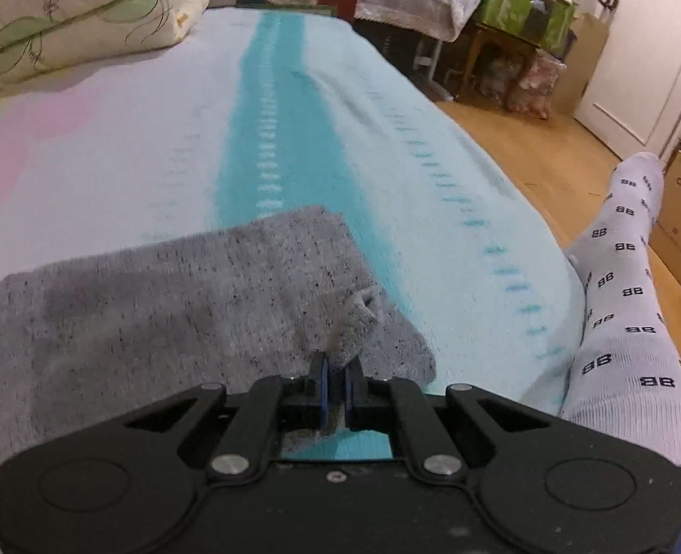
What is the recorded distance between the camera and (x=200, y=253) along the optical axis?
211 millimetres

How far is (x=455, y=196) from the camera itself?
303 millimetres

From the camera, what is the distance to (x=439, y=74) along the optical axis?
5.274 ft

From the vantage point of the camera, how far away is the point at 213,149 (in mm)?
300

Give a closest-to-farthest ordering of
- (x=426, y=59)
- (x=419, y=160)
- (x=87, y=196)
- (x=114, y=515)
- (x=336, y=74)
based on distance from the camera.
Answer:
(x=114, y=515) < (x=87, y=196) < (x=419, y=160) < (x=336, y=74) < (x=426, y=59)

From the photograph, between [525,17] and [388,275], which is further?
[525,17]

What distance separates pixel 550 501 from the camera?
1.67 inches

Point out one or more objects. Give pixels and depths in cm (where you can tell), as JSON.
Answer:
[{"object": "patterned white sock", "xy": [624, 304]}, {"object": "bed", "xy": [328, 115], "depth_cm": 37.3}, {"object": "folded floral quilt", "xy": [52, 21]}, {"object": "pants", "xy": [173, 304], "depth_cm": 18.3}]

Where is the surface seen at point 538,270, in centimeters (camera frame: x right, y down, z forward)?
(15.9, -0.5, 25.9)

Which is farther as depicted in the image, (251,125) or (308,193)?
(251,125)

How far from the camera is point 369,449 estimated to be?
146mm

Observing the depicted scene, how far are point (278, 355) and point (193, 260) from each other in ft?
0.28

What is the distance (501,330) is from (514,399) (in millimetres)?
48

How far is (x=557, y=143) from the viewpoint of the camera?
161.0 cm

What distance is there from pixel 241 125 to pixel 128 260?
0.654 ft

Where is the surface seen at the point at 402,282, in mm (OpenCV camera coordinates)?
(40, 3, 229)

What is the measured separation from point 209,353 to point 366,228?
0.465 ft

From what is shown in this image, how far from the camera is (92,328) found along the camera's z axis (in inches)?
6.29
